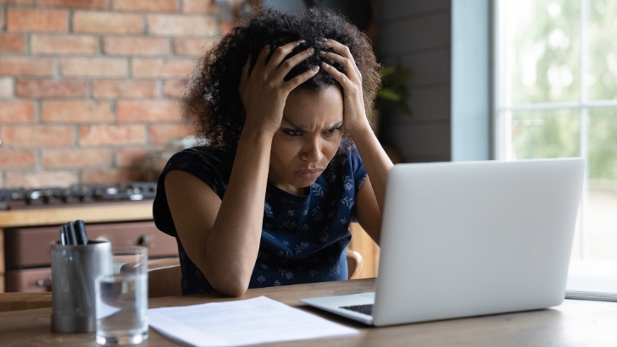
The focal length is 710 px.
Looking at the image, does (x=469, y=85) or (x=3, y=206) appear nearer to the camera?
(x=3, y=206)

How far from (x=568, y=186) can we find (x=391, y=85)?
79.9 inches

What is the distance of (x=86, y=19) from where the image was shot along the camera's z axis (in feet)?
9.11

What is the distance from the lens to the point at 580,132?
2520 mm

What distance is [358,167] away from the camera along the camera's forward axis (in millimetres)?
1637

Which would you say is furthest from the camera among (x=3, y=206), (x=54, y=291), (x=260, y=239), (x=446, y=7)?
(x=446, y=7)

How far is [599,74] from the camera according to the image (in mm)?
2434

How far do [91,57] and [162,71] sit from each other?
0.28 m

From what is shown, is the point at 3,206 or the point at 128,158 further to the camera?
the point at 128,158

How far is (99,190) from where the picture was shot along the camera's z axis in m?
2.51

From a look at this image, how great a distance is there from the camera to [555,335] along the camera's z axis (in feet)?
2.93

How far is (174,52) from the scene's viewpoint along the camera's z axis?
115 inches

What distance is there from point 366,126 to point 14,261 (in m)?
1.38

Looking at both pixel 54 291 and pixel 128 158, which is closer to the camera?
pixel 54 291

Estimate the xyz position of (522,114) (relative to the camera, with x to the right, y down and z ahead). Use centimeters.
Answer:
(82, -23, 274)

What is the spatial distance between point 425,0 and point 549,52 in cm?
56

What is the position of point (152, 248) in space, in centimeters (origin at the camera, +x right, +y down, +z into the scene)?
(-54, 26, 245)

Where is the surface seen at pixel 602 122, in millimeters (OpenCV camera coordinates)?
(1008, -176, 2443)

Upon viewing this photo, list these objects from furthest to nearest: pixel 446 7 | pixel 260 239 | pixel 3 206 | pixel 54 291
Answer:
pixel 446 7 → pixel 3 206 → pixel 260 239 → pixel 54 291

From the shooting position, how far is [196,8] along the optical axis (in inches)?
117

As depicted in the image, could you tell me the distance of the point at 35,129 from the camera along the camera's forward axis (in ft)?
8.90

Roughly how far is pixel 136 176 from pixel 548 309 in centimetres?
212

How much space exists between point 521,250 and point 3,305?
964 mm
